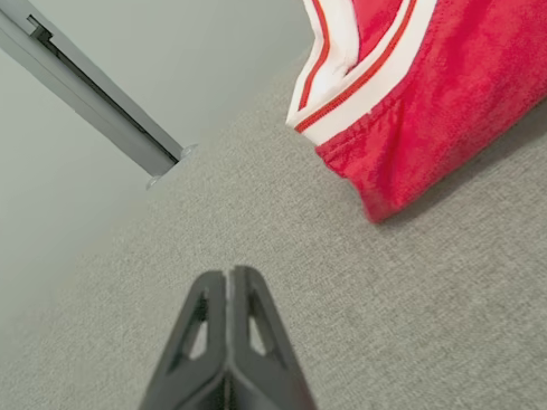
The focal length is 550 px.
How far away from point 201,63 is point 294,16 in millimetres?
133

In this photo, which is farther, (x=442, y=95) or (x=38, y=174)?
(x=38, y=174)

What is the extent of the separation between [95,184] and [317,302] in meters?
0.60

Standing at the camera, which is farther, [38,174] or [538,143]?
[38,174]

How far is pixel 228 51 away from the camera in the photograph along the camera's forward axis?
0.71 meters

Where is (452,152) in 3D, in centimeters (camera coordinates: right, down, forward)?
(6.8, -2.0, 21.6)

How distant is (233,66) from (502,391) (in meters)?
0.61

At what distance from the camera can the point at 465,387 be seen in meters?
0.19

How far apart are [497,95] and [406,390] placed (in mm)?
110

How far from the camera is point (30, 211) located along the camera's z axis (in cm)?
77.6

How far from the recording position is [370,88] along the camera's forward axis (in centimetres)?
21.5

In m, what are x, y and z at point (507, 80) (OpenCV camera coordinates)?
(0.084, -0.045, 0.205)

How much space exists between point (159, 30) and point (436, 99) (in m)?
0.55

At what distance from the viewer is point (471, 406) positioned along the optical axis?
18.0 cm

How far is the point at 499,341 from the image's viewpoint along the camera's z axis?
188mm

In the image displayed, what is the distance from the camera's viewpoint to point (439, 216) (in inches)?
9.42

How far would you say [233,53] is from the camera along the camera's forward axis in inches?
28.13

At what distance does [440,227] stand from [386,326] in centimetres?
4.8

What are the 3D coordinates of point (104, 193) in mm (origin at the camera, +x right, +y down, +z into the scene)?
(-246, -16, 784)

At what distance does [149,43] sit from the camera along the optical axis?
690 mm
